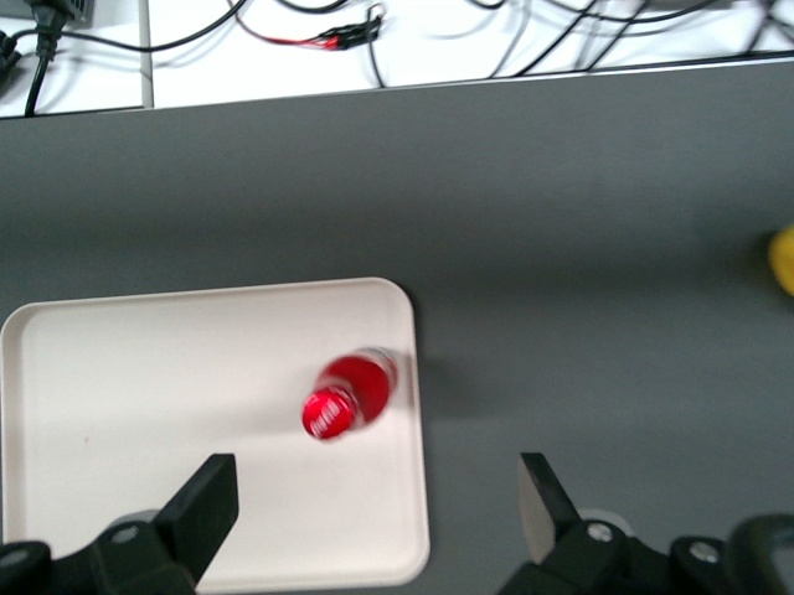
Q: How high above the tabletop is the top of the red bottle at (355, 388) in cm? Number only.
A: 18.1
